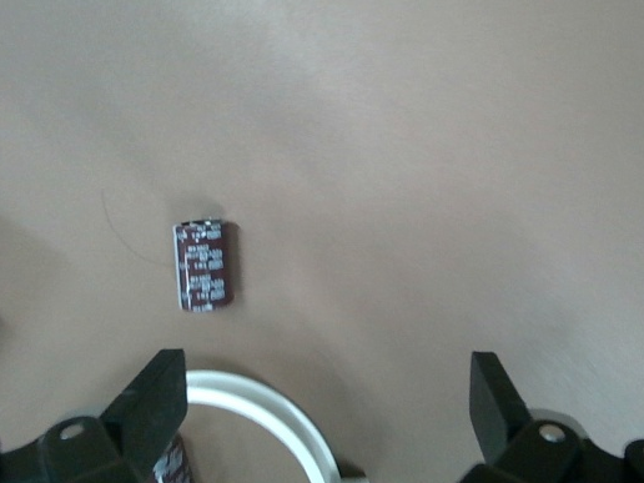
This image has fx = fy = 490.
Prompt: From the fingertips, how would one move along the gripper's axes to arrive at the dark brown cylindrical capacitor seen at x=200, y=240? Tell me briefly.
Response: 7.3 cm left, 3.0 cm up and 9.4 cm forward, gripper frame.

